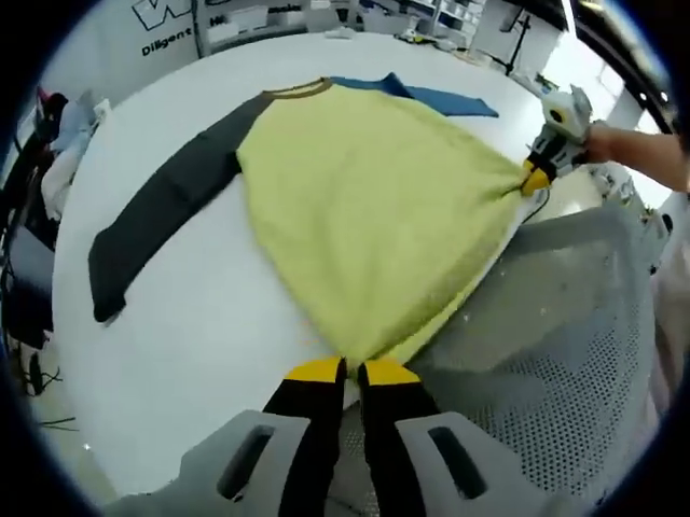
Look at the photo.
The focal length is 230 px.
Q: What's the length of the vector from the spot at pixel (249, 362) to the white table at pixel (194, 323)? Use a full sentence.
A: The segment joining the spot at pixel (249, 362) and the white table at pixel (194, 323) has a length of 58 mm.
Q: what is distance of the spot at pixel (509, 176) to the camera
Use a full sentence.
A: The spot at pixel (509, 176) appears at a camera distance of 265 mm.
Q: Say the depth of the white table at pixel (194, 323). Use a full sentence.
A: The distance between the camera and the white table at pixel (194, 323) comes out to 150 mm.
